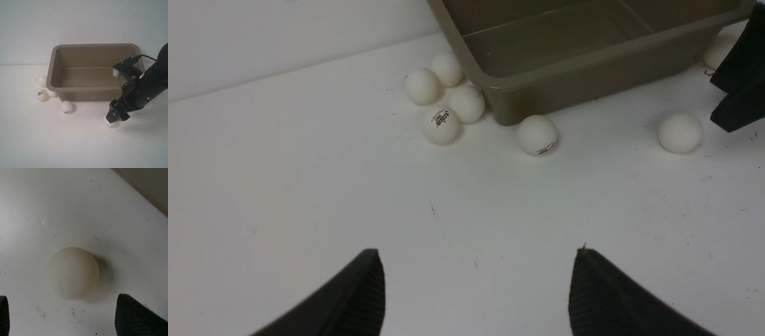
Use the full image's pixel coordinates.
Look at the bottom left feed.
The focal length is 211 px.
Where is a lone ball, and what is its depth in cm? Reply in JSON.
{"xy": [74, 273], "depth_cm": 15.0}
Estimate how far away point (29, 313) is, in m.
0.19
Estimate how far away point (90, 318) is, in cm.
18.0
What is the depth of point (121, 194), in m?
0.18
